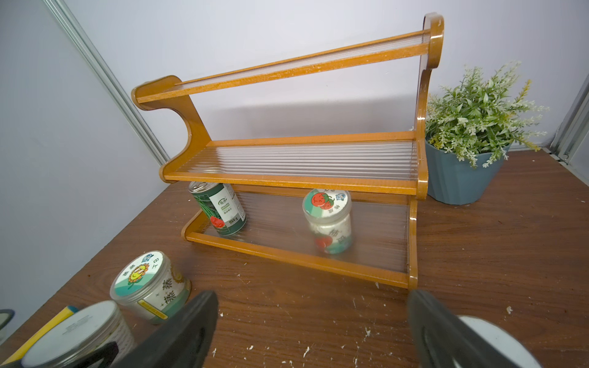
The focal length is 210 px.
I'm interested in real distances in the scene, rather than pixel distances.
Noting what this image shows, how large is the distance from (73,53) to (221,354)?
830 millimetres

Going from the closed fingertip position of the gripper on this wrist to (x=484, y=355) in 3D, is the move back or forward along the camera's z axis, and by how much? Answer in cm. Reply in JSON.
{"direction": "back", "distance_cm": 3.8}

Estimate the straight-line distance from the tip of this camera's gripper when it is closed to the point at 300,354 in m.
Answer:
0.255

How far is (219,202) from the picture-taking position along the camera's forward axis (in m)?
0.418

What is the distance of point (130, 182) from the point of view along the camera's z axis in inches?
27.68

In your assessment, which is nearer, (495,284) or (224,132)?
(495,284)

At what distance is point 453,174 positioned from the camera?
14.40 inches

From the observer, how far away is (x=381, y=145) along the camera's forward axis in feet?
1.116

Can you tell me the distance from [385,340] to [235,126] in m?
0.629

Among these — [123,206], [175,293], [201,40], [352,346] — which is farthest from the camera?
[123,206]

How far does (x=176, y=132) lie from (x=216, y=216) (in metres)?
0.472

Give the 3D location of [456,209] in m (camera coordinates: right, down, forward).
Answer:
(0.300, 0.045, 0.407)

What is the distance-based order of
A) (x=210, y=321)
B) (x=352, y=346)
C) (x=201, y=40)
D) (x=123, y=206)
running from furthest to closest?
(x=123, y=206) → (x=201, y=40) → (x=352, y=346) → (x=210, y=321)

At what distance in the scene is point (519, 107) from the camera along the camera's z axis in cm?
32.1

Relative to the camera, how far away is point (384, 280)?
314 millimetres

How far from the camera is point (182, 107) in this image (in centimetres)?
45.3

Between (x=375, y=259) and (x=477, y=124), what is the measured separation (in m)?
0.253

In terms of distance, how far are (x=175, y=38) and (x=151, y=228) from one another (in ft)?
1.608

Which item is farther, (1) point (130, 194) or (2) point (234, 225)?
(1) point (130, 194)

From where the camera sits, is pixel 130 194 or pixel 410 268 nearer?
pixel 410 268

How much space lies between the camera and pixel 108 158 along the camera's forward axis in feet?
2.123

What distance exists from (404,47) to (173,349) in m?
0.265

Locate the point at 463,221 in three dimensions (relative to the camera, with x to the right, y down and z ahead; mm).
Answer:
(299, 62, 384)

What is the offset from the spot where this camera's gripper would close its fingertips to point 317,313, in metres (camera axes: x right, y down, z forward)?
(0.021, 0.136, 0.227)

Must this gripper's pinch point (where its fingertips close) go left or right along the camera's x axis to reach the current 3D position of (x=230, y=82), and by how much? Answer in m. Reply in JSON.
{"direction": "left", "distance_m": 0.105}

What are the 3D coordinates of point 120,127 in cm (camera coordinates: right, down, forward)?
(-61.2, -18.1, 68.5)

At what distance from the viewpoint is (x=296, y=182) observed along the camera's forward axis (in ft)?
1.046
